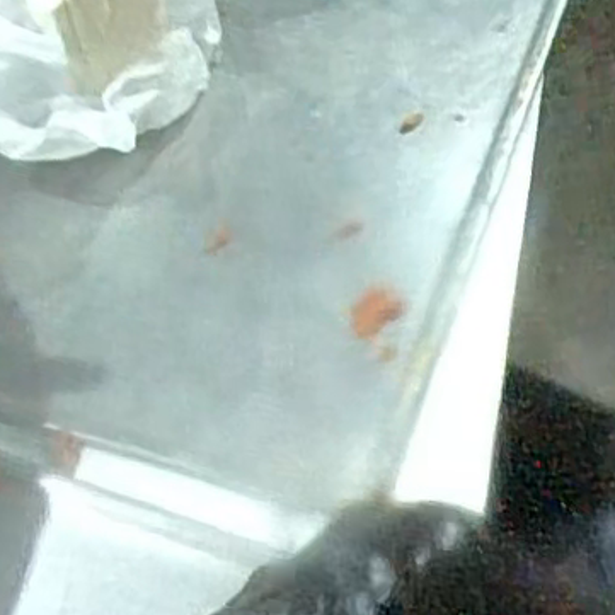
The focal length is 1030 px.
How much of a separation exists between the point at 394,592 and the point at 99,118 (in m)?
0.355

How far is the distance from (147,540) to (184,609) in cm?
3.4

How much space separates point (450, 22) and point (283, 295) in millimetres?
220

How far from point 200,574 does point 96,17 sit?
28.5 centimetres

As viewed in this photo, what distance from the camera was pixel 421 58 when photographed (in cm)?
58.0

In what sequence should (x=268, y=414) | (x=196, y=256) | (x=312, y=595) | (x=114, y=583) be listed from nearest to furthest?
(x=312, y=595) < (x=114, y=583) < (x=268, y=414) < (x=196, y=256)

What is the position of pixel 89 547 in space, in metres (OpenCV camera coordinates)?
(-0.085, 0.093, 0.398)

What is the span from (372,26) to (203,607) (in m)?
0.361

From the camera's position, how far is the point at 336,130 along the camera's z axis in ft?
1.779

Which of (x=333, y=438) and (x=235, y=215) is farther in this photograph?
(x=235, y=215)

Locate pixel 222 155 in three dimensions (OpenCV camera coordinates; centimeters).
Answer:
(-4.4, -7.9, 53.8)

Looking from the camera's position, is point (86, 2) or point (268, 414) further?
point (86, 2)

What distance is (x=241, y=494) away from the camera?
0.405 meters

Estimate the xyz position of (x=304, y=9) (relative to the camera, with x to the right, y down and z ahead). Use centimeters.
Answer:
(-0.2, -17.8, 61.9)

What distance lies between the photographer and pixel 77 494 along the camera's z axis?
1.354ft

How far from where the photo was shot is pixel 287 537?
390mm

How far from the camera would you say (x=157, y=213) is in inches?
20.22

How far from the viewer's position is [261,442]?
0.418m

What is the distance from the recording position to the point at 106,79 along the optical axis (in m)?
0.527

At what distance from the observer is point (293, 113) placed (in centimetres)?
55.3

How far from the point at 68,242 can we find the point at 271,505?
182 mm

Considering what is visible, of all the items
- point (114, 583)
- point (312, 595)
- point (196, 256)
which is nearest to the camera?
point (312, 595)

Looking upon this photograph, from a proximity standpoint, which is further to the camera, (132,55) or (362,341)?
(132,55)
